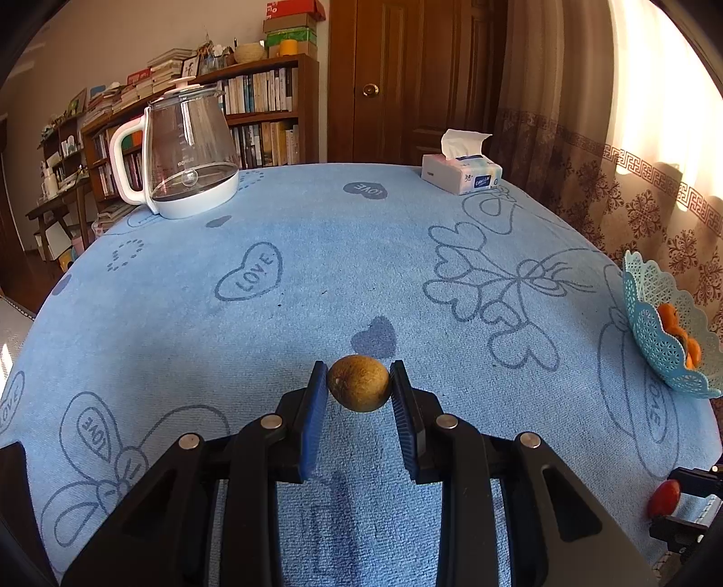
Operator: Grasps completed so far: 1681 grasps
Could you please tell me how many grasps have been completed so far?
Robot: So far, 1681 grasps have been completed.
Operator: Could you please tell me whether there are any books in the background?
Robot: Yes, there are books on the shelves in the background.
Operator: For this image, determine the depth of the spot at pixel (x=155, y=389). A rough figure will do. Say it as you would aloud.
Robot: one hundred thirty-seven millimetres
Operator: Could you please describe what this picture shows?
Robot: A black gripper holds a round brown object above a table with a blue patterned cloth, with a glass kettle, a tissue box and a teal basket on it, and bookshelves, a wooden door and a curtain around it.
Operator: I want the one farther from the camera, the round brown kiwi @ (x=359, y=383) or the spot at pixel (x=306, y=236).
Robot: the spot at pixel (x=306, y=236)
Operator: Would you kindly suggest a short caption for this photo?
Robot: A gripper holding a small round object over a heart-patterned tablecloth.
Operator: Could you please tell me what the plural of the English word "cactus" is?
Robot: Cacti or cactuses.
